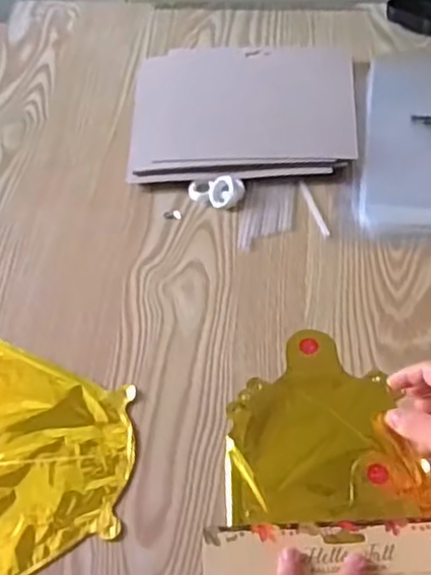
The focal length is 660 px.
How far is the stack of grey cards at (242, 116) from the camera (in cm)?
63.9
